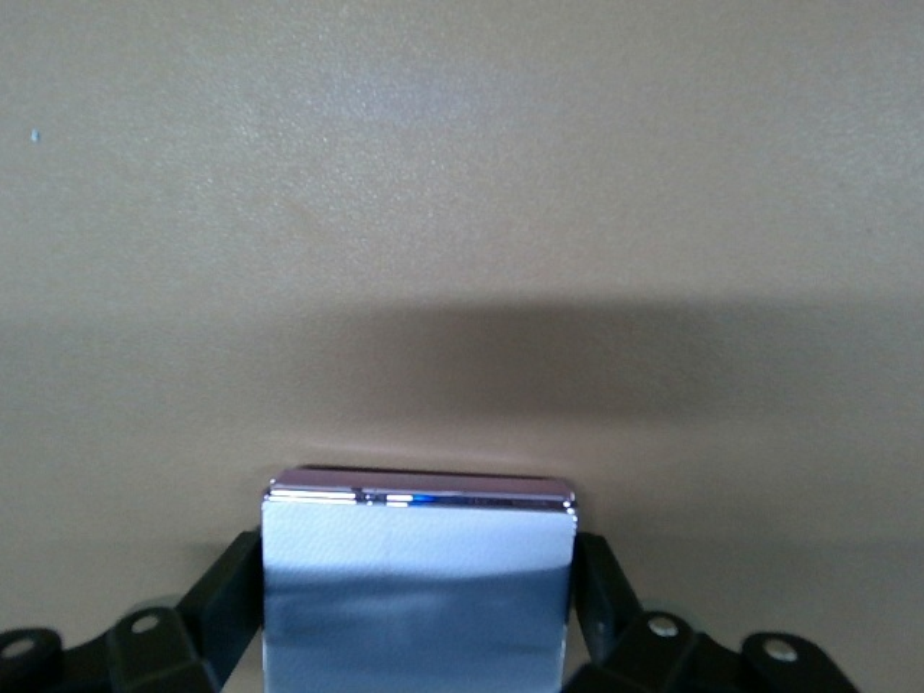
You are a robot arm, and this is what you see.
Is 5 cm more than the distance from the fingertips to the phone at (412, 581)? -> yes
